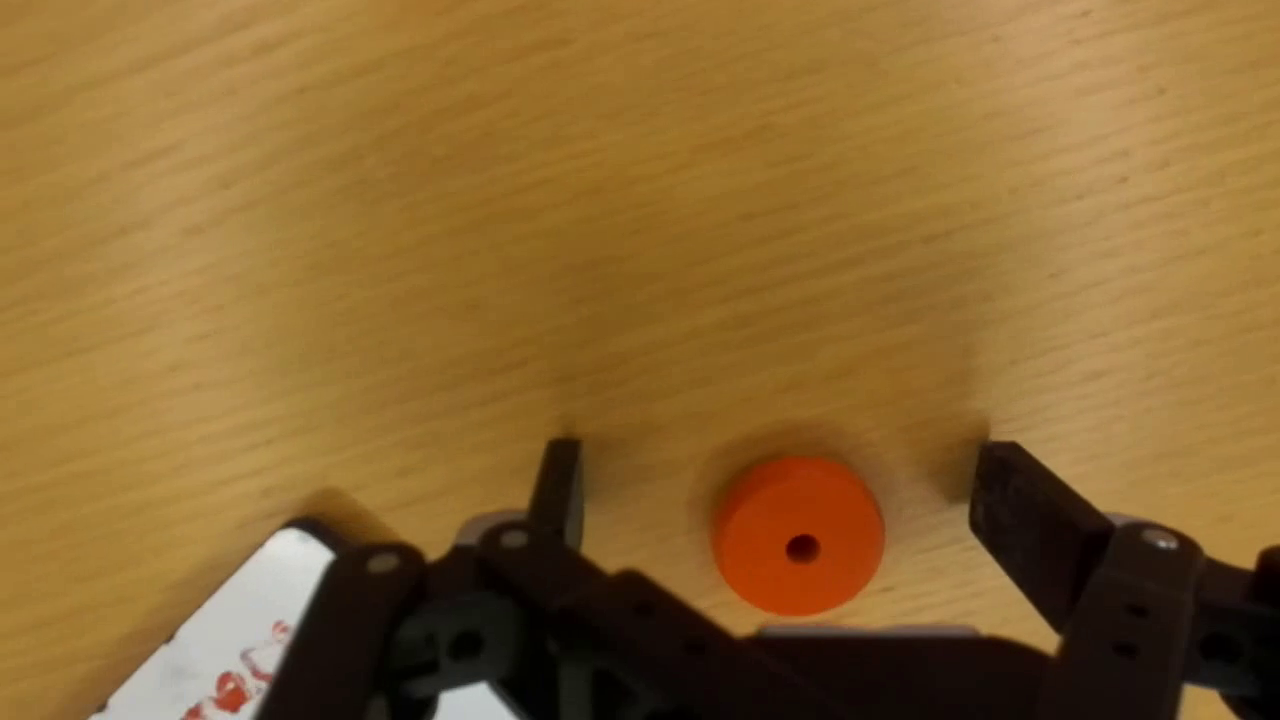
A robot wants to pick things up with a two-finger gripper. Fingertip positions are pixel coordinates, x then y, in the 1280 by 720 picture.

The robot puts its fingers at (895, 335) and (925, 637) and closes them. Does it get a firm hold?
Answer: No

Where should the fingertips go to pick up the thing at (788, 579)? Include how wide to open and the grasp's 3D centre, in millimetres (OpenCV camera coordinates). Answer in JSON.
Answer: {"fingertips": [[670, 573], [920, 481]], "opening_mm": 60, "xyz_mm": [34, 37, 166]}

